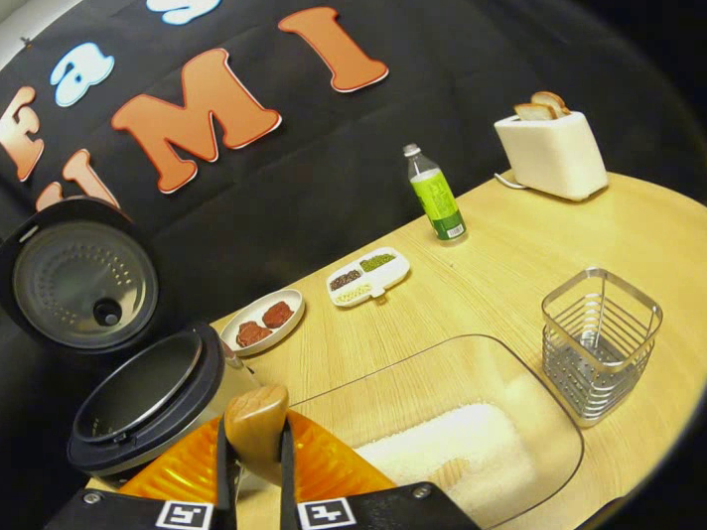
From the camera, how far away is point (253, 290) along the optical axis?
85.0cm

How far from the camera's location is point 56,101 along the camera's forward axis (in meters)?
0.499

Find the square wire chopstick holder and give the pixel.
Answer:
(599, 341)

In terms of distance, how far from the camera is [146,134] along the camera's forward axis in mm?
622

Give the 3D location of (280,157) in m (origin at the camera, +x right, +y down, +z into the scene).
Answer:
(-0.163, -0.301, 0.726)

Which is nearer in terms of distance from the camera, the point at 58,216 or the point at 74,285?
the point at 58,216

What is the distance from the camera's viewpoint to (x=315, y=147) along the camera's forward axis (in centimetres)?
73.3

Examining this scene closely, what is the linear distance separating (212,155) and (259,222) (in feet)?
0.762

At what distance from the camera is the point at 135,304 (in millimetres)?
348

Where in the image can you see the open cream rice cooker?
(150, 401)

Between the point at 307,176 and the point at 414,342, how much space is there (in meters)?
0.535

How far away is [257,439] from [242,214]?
741mm

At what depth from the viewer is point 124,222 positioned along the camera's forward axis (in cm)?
30.0

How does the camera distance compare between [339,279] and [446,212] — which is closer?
[446,212]

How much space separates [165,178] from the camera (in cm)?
68.1

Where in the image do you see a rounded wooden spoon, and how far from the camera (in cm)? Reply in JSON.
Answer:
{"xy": [256, 429], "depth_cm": 9.9}

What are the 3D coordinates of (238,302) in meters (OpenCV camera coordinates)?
(-0.324, 0.121, 0.859)

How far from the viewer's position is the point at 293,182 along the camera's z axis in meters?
0.756

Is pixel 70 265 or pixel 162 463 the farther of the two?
pixel 70 265

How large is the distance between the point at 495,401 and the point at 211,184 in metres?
0.768
